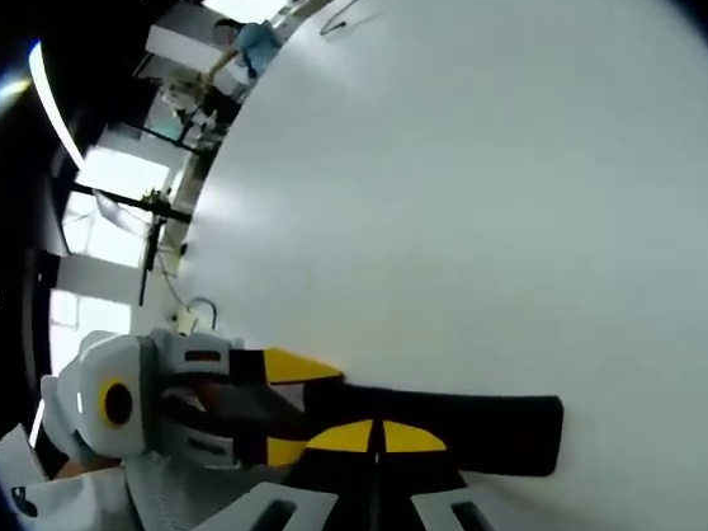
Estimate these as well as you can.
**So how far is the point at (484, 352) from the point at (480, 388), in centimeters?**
1.7 centimeters

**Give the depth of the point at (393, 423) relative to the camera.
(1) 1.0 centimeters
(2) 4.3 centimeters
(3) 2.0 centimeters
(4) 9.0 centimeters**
(4)

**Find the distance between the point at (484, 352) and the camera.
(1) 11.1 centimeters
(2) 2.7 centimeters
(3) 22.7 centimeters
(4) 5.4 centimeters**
(1)

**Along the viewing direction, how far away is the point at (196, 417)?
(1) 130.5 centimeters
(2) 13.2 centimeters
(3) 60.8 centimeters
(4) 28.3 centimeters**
(2)

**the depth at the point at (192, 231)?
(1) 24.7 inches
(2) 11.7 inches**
(1)

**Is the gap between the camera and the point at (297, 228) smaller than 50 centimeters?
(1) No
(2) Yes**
(2)

